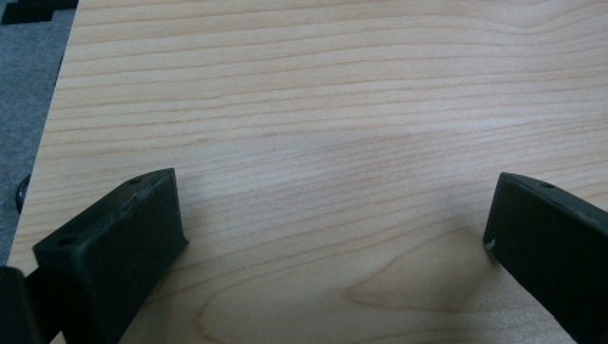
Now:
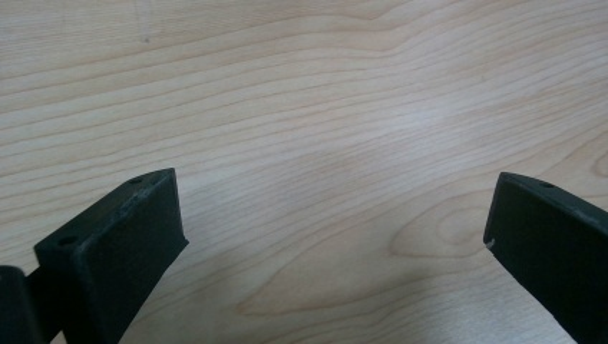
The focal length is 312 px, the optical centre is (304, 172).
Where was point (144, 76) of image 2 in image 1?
[250, 22]
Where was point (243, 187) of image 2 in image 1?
[354, 156]
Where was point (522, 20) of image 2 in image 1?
out of view
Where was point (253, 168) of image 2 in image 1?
[367, 138]
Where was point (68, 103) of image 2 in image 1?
[170, 40]
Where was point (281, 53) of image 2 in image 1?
[404, 16]
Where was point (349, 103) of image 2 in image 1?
[481, 82]
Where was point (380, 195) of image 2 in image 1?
hidden
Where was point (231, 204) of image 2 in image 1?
[341, 174]
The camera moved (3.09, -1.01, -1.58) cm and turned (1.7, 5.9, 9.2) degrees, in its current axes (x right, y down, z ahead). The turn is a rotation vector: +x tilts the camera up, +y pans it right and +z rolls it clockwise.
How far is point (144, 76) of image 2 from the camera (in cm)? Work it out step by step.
In image 1: (250, 22)
Lens distortion: small
Without the rotation = (250, 22) rotated by (-1.7, -5.9, -9.2) degrees = (194, 43)
Disparity in x = 194 - 144 = 50 px
Pixels from centre = 194 - 304 = -110 px
Depth = (focal length * move right - pixels from centre * move ahead) / disparity = (312 * 3.09 - (-110) * (-1.58)) / 50 = (964.08 - 173.8) / 50 = 790.28 / 50 = 15.8 cm
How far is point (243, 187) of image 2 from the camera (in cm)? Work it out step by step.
In image 1: (354, 156)
Lens distortion: small
Without the rotation = (354, 156) rotated by (-1.7, -5.9, -9.2) degrees = (319, 160)
Disparity in x = 319 - 243 = 76 px
Pixels from centre = 319 - 304 = 15 px
Depth = (focal length * move right - pixels from centre * move ahead) / disparity = (312 * 3.09 - 15 * (-1.58)) / 76 = (964.08 - (-23.7)) / 76 = 987.78 / 76 = 13.0 cm
